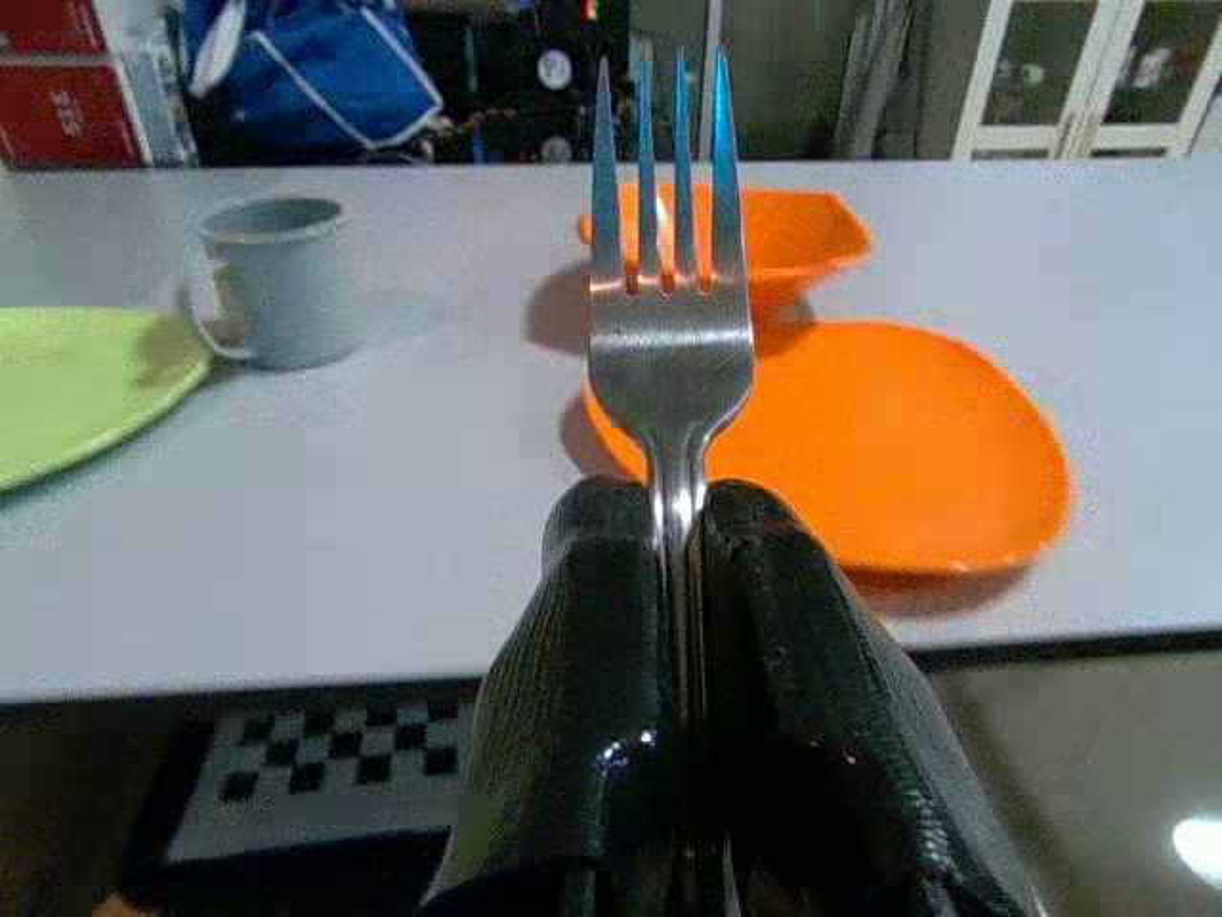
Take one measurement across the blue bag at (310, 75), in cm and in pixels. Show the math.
True span ~ 21.1 cm
Edges: (228, 75), (426, 75)
Span in the image = 426 - 228 = 198 px
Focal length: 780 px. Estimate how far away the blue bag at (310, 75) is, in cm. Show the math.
Depth = focal length * true span / span in the image = 780 * 21.1 / 198 = 83.1 cm
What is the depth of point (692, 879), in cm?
6.9
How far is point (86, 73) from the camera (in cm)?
78.8
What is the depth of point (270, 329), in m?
0.41
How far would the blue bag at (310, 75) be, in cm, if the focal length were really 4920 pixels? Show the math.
Depth = focal length * true span / span in the image = 4920 * 21.1 / 198 = 524.3 cm
